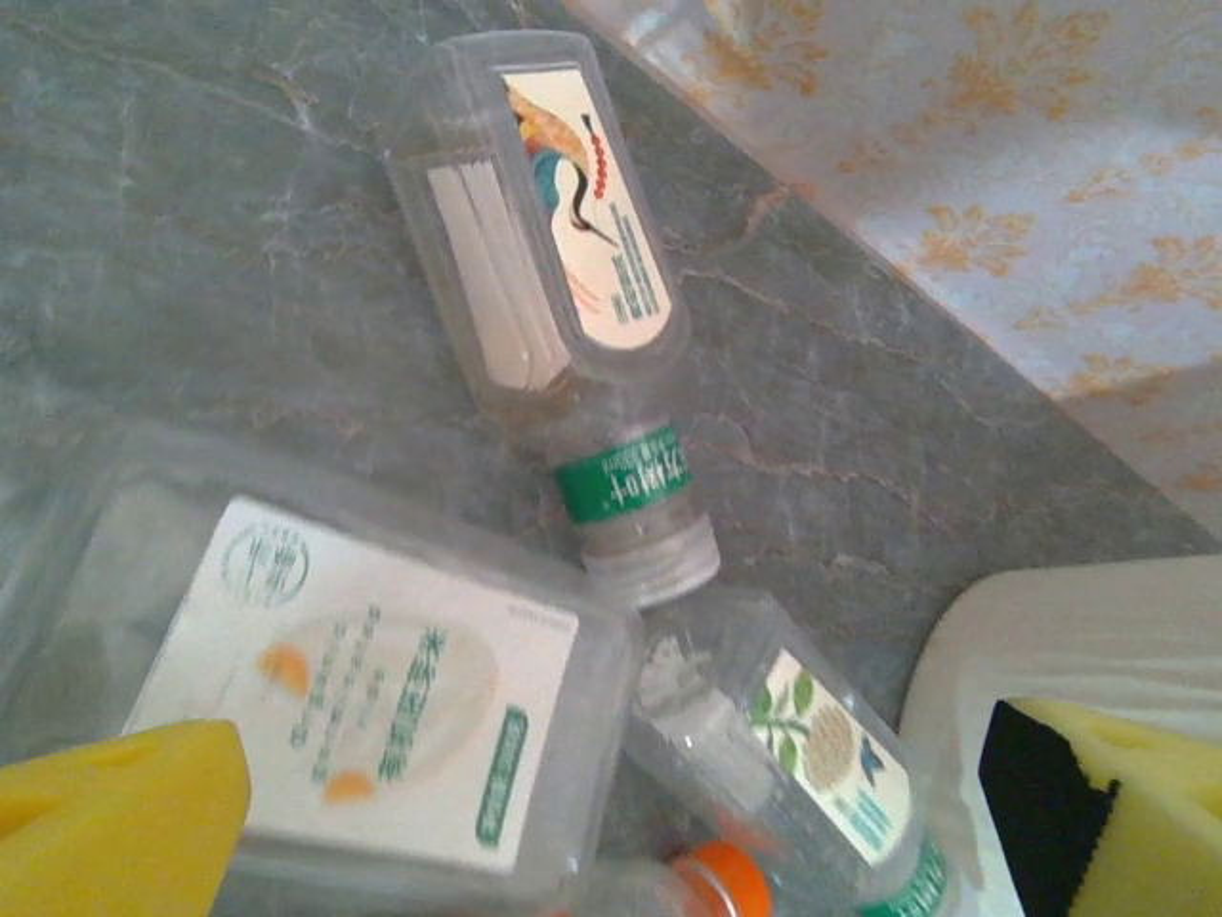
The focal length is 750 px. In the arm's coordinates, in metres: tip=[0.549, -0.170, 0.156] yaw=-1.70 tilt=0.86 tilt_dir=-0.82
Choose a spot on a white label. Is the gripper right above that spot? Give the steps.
White label: pixel (388, 686)
Spot straight below the gripper: (382, 678)
Error right in the picture: about 0.001 m
Error up in the picture: about -0.002 m
Picture right, in the arm's axes = (cos(yaw), sin(yaw)) = (cos(-1.70), sin(-1.70)) = (-0.129, -0.992)
Picture up, in the arm's axes = (-sin(yaw), cos(yaw)) = (0.992, -0.129)
Move = error right * picture right + error up * picture up = 0.001 * (-0.129, -0.992) + (-0.002) * (0.992, -0.129) = (-0.002, -0.001) m
New position = tip + move = (0.549, -0.170) + (-0.002, -0.001) = (0.547, -0.171) m
Distance to move = sqrt((-0.002)^2 + (-0.001)^2) = 0.002 m
Lined up (within 0.02 m)? 0.002 < 0.02, so yes
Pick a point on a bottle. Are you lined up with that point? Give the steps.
Bottle: pixel (516, 182)
Spot straight below the gripper: (382, 678)
Error right in the picture: about 0.027 m
Error up in the picture: about 0.121 m
Picture right, in the arm's axes = (cos(yaw), sin(yaw)) = (cos(-1.70), sin(-1.70)) = (-0.129, -0.992)
Picture up, in the arm's axes = (-sin(yaw), cos(yaw)) = (0.992, -0.129)
Move = error right * picture right + error up * picture up = 0.027 * (-0.129, -0.992) + 0.121 * (0.992, -0.129) = (0.117, -0.042) m
New position = tip + move = (0.549, -0.170) + (0.117, -0.042) = (0.666, -0.212) m
Distance to move = sqrt(0.117^2 + (-0.042)^2) = 0.124 m
Lined up (within 0.02 m)? 0.124 >= 0.02, so no
